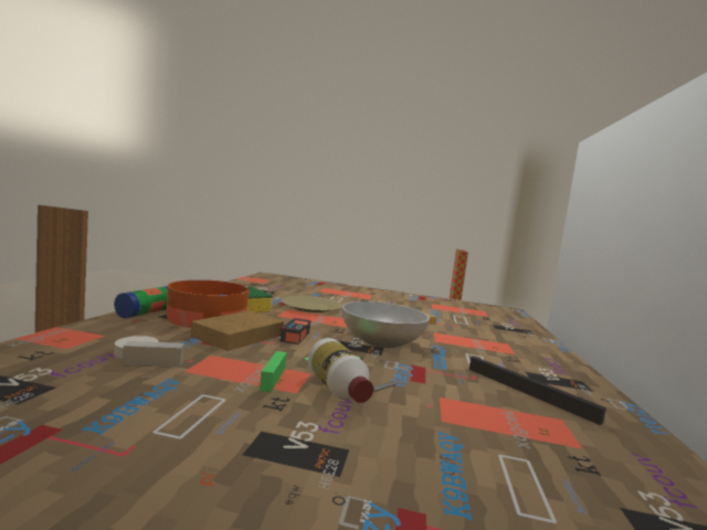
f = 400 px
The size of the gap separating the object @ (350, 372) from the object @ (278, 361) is 3.5 centimetres.
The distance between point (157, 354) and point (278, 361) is 17.2 centimetres.
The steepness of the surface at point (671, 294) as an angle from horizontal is 90°.
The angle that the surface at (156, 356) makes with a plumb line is 0°.
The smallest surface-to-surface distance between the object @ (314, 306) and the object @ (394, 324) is 12.5 centimetres.
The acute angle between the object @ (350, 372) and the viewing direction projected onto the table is 27°.
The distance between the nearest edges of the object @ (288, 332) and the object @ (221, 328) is 0.7 centimetres.
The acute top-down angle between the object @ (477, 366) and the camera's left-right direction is 51°.
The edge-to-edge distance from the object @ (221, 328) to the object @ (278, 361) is 10.1 centimetres.
